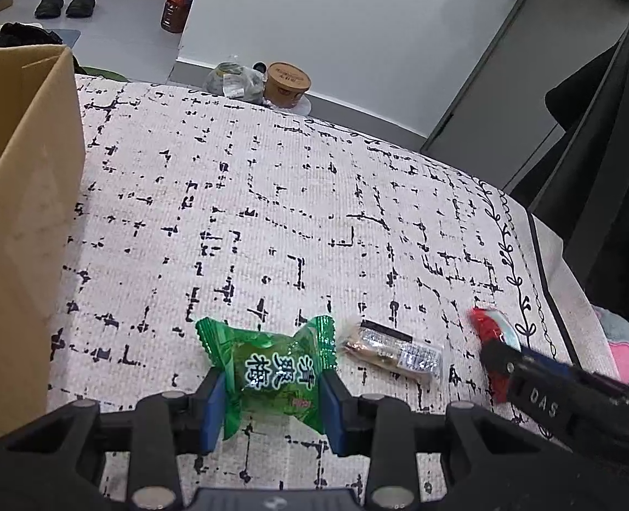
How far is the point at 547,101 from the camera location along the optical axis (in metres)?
0.557

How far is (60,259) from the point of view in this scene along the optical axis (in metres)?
0.163

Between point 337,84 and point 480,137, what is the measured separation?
49.6 cm

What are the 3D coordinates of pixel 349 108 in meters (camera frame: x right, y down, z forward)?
(0.127, -0.503, 1.341)

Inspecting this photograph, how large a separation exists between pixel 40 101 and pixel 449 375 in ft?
0.840

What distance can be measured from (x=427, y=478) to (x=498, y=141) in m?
1.130

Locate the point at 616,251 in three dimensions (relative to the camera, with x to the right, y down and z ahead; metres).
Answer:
(0.275, -0.008, 0.295)

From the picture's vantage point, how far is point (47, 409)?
14.7 cm

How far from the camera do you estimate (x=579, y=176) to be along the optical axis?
372 millimetres

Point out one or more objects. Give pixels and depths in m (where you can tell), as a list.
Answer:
- cardboard box (4,265): 0.103 m
- brown cup (288,80): 1.123 m
- clear-wrapped brown snack (391,351)
- green candy packet (273,372): 0.142 m

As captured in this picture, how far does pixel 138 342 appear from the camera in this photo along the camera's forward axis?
18.6cm

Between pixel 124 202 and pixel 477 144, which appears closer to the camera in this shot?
pixel 124 202

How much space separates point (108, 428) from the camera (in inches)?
3.29

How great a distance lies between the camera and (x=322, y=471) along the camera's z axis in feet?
0.597

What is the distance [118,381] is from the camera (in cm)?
17.1

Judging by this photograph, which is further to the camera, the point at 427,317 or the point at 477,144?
the point at 477,144

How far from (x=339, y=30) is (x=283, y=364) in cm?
124.4
